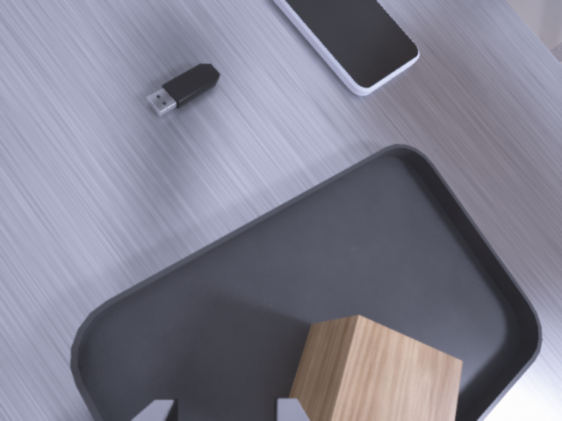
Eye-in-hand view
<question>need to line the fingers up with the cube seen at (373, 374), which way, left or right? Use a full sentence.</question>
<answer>To reach the cube seen at (373, 374), the hand has to go right.</answer>
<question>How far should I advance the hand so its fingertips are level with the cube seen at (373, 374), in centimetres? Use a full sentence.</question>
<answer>Depth-wise, along the approach, the cube seen at (373, 374) lies in front of the fingers by 2.3cm.</answer>
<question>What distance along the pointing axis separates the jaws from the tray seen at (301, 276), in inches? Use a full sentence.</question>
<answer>The along-axis distance from the fingertips to the tray seen at (301, 276) works out to 3.4in.</answer>
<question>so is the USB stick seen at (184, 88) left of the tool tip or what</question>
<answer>yep</answer>
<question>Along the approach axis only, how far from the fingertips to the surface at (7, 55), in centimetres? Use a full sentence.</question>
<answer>The approach depth from the fingertips to the surface at (7, 55) is about 9.0cm.</answer>
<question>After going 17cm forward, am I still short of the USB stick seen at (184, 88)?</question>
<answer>nope</answer>
